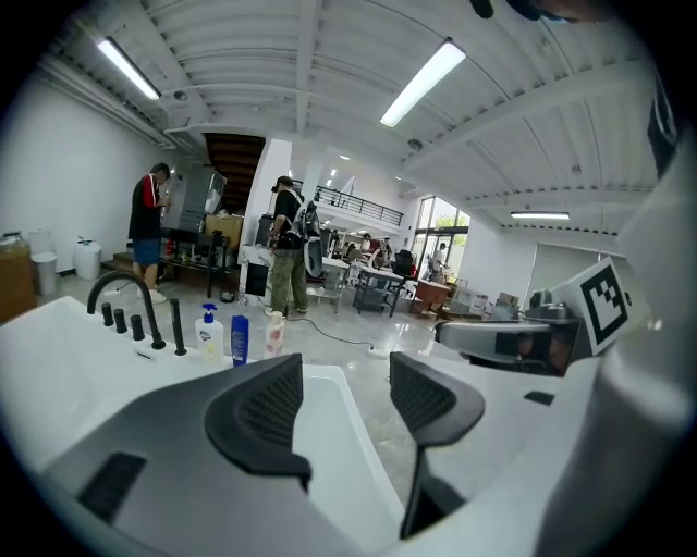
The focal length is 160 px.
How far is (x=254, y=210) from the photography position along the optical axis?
2.484m

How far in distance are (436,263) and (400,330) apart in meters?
3.692

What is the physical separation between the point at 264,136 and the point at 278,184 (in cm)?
147.9

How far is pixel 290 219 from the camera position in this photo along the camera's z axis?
161.8 centimetres

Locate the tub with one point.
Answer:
(338, 435)

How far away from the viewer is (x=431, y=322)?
10.257ft

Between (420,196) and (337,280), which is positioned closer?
(337,280)

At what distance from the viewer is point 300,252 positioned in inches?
72.28

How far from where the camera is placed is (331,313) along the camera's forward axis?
98.90 inches

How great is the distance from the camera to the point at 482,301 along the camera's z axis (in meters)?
4.094

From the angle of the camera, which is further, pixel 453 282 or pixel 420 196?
pixel 420 196

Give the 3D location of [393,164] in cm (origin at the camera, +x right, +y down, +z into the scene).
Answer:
(85.1, -208.6, 267.5)

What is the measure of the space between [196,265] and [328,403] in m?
2.706

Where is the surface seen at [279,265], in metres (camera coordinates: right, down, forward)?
(-0.766, -0.110, 1.744)

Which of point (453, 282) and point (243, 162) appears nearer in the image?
point (243, 162)

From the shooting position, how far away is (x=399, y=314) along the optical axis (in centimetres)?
318.1

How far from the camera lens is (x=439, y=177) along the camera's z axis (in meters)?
2.850

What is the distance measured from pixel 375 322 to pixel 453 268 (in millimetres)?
5195
